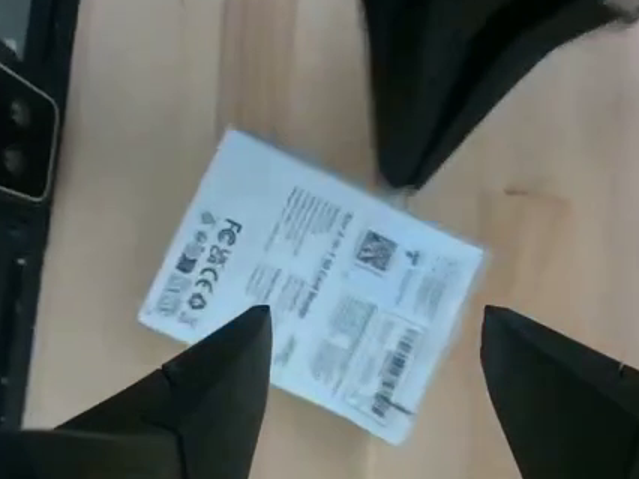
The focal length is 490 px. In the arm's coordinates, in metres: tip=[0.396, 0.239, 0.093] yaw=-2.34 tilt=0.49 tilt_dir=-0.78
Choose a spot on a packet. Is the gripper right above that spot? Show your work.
Packet: pixel (311, 286)
Spot straight below the gripper: (366, 328)
Error right in the picture ≈ -0.021 m
Error up in the picture ≈ 0.016 m
Picture right, in the arm's axes = (cos(yaw), sin(yaw)) = (cos(-2.34), sin(-2.34)) = (-0.696, -0.718)
Picture up, in the arm's axes = (-sin(yaw), cos(yaw)) = (0.718, -0.696)
Move = error right · picture right + error up · picture up = -0.021 · (-0.696, -0.718) + 0.016 · (0.718, -0.696) = (0.026, 0.004) m
New position = tip + move = (0.396, 0.239) + (0.026, 0.004) = (0.422, 0.243) m
Length of the move = √(0.026² + 0.004²) = 0.026 m
Lined up (within 0.02 m)? 0.026 ≥ 0.02, so no
